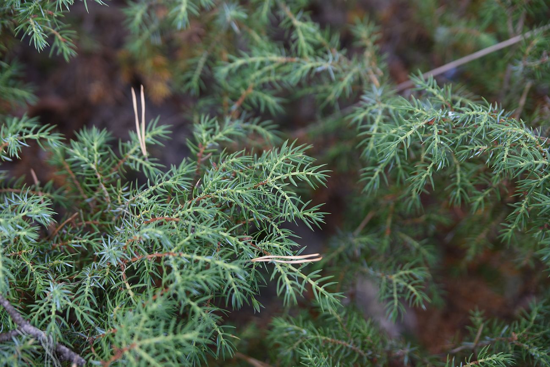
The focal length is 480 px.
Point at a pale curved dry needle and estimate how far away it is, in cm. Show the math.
Pixel: (290, 257)
Endpoints: (250, 260), (322, 257)
Size in the image = sqrt((322 - 250)**2 + (260 - 257)**2) = 72 px
True size ~ 4.6 cm
Distance from the camera = focal length * true size / size in the image = 480 * 4.6 / 72 = 30.7 cm
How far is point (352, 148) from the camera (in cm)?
44.8
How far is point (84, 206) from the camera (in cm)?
36.2
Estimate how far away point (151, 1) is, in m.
0.42
